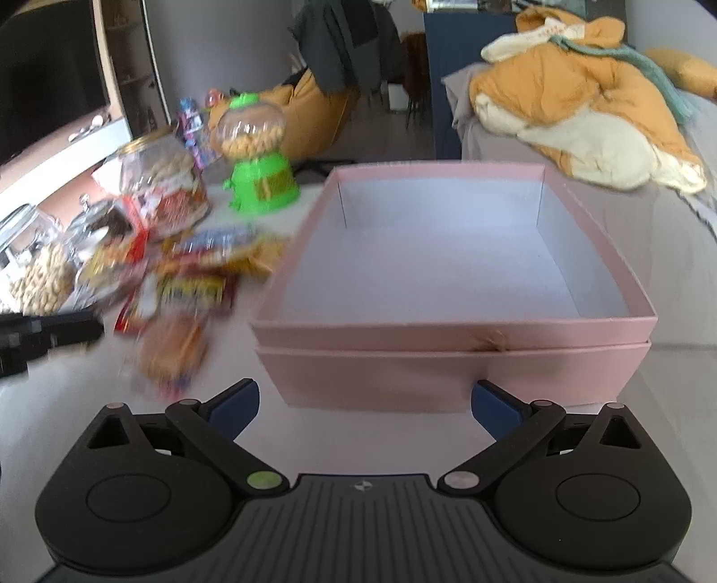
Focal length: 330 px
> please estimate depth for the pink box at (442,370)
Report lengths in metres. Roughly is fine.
About 0.14 metres.
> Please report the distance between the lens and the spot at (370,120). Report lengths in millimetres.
The spot at (370,120) sits about 3025 millimetres away.
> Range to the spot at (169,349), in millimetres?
Around 210 millimetres.
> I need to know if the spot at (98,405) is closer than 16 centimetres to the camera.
no
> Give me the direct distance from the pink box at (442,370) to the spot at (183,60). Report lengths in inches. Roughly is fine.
Around 138 inches.
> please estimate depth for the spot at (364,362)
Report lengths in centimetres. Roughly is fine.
I'd say 14 centimetres.
